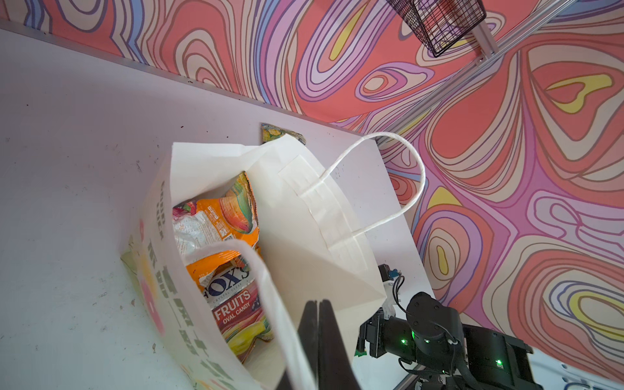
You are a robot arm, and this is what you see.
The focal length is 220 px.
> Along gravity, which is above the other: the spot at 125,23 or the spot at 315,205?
the spot at 315,205
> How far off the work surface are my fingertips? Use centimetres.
32.8 centimeters
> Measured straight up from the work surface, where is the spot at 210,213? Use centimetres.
15.2 centimeters
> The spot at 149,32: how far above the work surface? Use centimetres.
5.3 centimeters
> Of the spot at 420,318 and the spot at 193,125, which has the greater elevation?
the spot at 420,318
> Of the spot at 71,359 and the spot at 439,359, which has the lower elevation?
the spot at 71,359
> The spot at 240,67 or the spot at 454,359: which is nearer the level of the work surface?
the spot at 240,67
